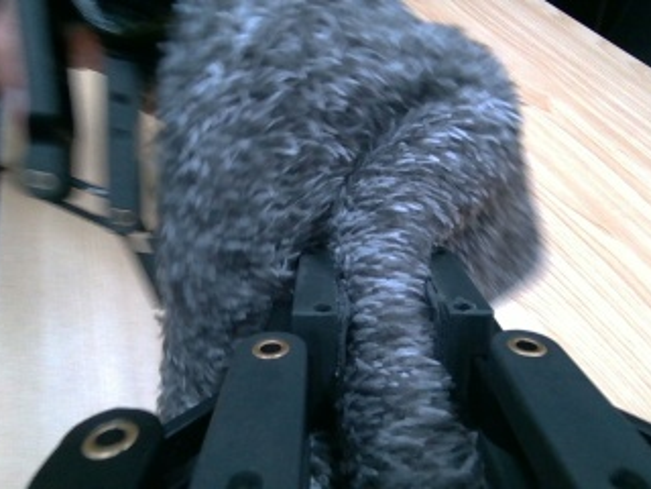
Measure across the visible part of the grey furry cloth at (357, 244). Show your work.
Real size: about 9.6 cm
Endpoints: (159, 244), (538, 244)
Apparent size = 538 - 159 = 379 px
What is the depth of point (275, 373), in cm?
6.5
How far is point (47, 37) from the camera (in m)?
0.119
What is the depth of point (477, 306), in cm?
7.8
